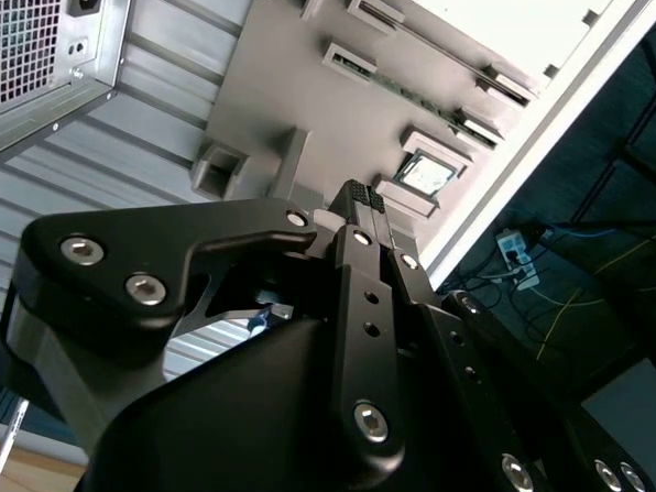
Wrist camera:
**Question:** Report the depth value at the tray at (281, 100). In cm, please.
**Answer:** Somewhere near 33.5 centimetres.

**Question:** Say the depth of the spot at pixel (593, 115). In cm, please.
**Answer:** The spot at pixel (593, 115) sits about 111.7 centimetres away.

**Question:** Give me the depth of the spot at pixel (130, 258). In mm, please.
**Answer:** It's roughly 75 millimetres from the lens.

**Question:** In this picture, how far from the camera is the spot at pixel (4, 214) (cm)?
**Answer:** It's roughly 41.5 centimetres from the lens.

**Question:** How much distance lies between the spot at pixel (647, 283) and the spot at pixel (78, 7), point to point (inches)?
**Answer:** Looks like 66.4 inches.

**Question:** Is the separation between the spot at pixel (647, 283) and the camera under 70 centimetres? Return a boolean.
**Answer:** False

